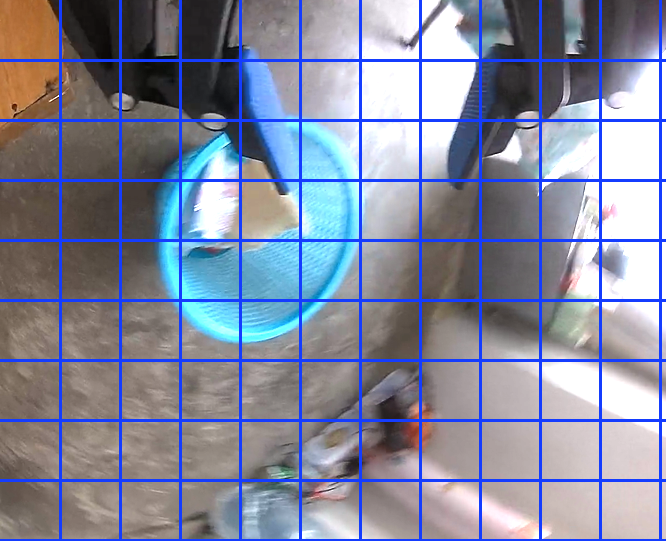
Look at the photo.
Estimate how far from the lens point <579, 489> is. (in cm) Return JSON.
{"result_cm": 80.5}
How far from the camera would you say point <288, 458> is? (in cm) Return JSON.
{"result_cm": 88.8}
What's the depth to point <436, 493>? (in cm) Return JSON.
{"result_cm": 88.1}
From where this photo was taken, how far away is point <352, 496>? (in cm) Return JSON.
{"result_cm": 103.2}
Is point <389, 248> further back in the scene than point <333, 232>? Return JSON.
{"result": true}
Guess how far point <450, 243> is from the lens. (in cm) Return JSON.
{"result_cm": 112.7}
